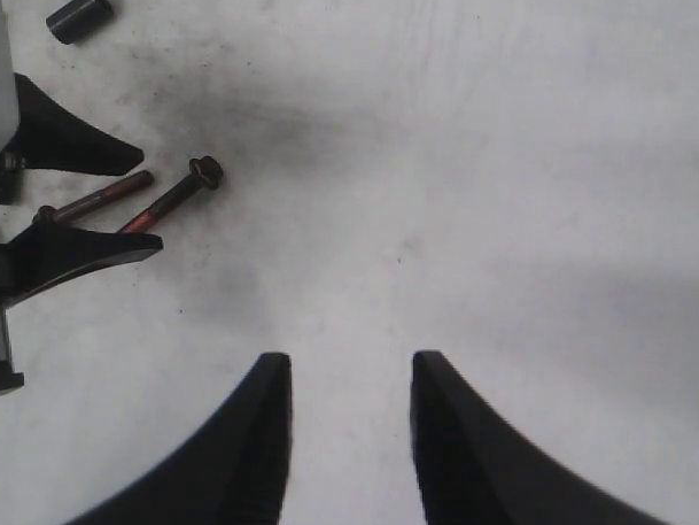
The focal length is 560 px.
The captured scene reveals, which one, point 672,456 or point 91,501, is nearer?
point 672,456

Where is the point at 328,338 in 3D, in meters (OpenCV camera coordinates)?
(-0.011, 0.041, 0.305)

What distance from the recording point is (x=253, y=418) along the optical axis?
0.289ft

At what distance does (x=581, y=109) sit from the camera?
26.9 centimetres

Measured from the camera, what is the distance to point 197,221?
0.32 metres

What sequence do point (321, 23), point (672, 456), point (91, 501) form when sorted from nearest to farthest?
point (672, 456), point (321, 23), point (91, 501)

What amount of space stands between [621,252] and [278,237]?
6.85 inches

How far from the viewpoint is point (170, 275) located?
326 mm

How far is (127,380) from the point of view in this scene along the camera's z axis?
33.6 cm

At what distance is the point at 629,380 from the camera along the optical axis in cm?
26.9

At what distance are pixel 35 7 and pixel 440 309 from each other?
305 mm

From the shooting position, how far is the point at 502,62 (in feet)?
0.91

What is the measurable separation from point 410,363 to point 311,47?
0.18 meters

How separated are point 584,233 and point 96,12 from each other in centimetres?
29.2

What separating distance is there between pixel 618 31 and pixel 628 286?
0.398 feet

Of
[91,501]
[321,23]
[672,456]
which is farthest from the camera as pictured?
[91,501]

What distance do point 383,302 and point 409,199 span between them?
0.06 metres

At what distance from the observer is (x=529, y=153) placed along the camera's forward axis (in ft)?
0.90

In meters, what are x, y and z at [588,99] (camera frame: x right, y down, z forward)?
(0.115, -0.079, 0.268)

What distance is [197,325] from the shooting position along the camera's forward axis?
0.32m

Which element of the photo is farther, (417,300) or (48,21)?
(48,21)

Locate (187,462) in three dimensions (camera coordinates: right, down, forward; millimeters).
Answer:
(-21, 26, 77)

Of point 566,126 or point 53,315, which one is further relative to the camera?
point 53,315
